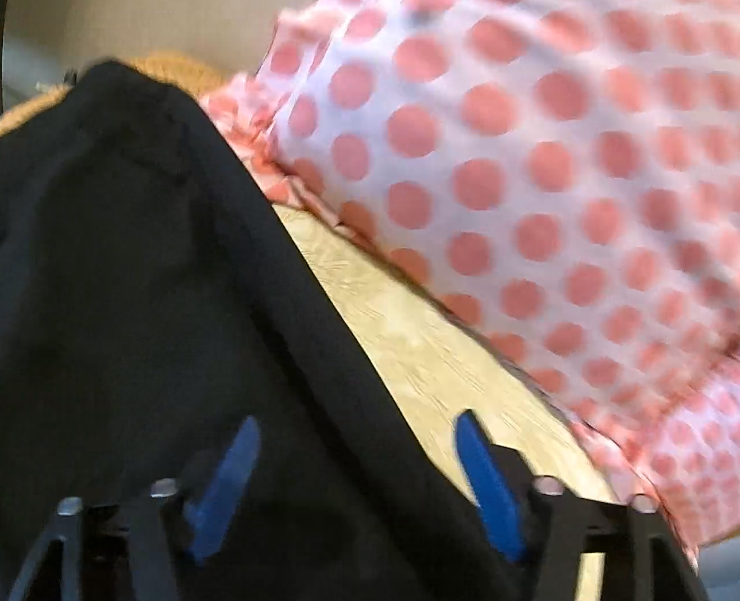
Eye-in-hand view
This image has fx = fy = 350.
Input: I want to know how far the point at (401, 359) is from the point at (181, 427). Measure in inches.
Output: 5.0in
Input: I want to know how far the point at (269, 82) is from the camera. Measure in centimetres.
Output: 24.0cm
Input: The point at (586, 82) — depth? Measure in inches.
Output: 5.5in
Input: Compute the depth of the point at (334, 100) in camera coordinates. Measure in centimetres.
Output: 18.9cm
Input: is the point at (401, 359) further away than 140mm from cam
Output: Yes
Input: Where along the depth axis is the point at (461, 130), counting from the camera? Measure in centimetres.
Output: 17.3cm
